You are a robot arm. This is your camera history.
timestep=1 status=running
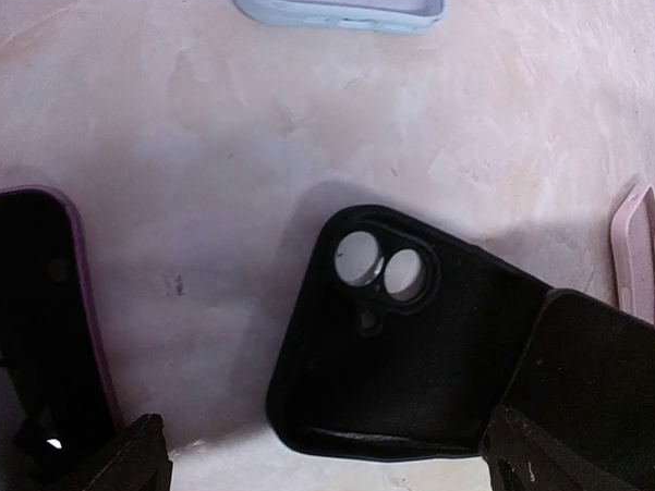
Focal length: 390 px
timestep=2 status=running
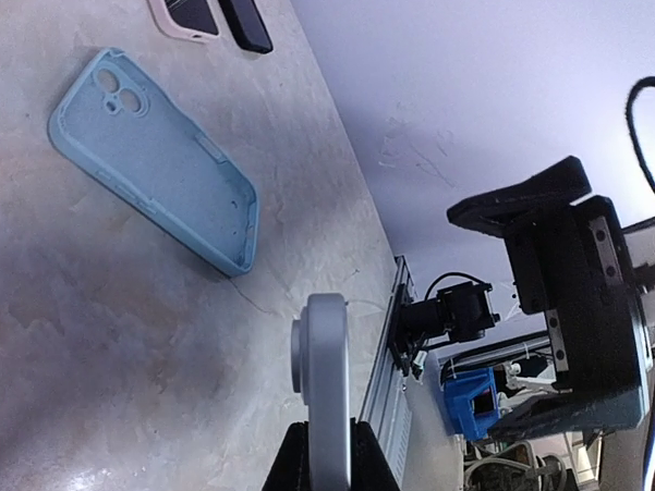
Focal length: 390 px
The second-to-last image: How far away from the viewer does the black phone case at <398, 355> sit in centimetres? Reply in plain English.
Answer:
Somewhere near 12.2 cm.
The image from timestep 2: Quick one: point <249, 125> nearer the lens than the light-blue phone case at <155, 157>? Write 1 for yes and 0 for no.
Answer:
0
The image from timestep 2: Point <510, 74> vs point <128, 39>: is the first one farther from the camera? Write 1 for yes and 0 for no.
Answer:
1
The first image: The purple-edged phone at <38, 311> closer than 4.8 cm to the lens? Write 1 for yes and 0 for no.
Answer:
0
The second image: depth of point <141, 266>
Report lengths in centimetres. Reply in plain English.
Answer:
Roughly 17.1 cm from the viewpoint.
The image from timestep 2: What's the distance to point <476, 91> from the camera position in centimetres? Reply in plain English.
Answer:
I'd estimate 65.2 cm.
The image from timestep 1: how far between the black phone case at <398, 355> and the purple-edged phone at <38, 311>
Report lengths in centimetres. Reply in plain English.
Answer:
It comes to 10.8 cm.
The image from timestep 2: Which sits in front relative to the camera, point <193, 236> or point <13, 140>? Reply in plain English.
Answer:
Point <13, 140> is closest.
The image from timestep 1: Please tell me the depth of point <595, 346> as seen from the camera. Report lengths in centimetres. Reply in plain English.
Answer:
11.2 cm, roughly.
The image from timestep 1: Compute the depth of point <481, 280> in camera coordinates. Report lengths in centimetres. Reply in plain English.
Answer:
13.0 cm or so.
